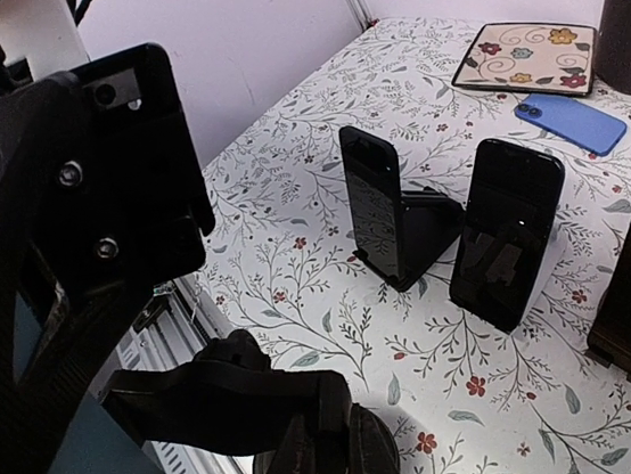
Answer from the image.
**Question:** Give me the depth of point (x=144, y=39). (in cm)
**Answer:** 62.7

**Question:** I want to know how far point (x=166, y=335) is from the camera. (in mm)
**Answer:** 495

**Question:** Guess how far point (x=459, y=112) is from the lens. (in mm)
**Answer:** 504

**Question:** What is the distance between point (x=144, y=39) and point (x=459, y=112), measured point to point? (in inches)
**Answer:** 23.0

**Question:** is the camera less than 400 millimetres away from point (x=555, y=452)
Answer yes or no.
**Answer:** yes

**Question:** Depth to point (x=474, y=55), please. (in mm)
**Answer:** 546

